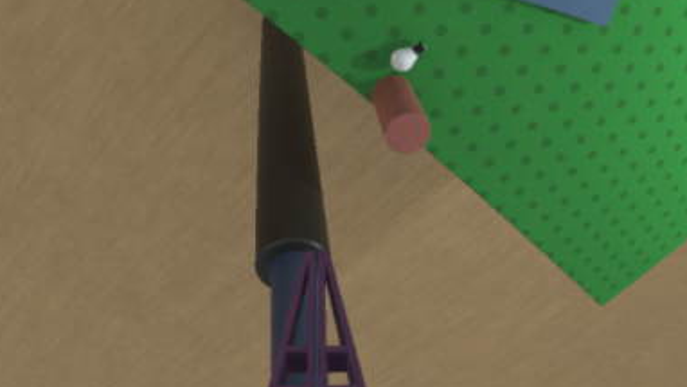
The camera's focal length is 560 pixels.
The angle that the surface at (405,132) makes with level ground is 0°.
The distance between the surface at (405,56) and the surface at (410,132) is 7 cm.
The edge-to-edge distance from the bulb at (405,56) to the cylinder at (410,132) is 1 cm.
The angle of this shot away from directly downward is 38°.
